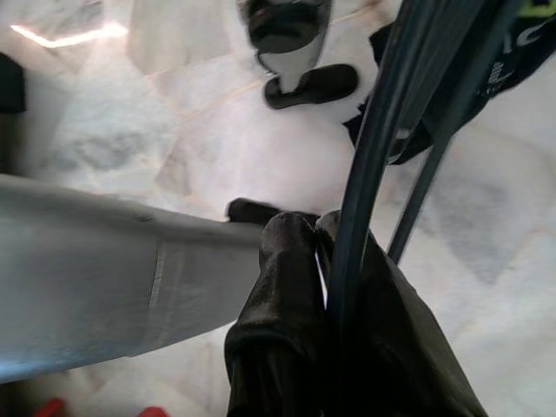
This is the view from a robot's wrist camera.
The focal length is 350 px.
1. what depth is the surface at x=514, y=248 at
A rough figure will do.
around 60 centimetres
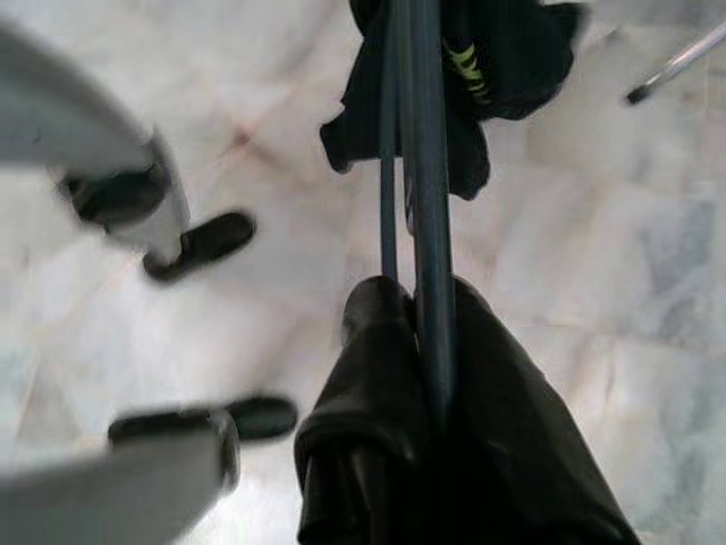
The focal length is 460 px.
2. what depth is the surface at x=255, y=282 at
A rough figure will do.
around 71 centimetres
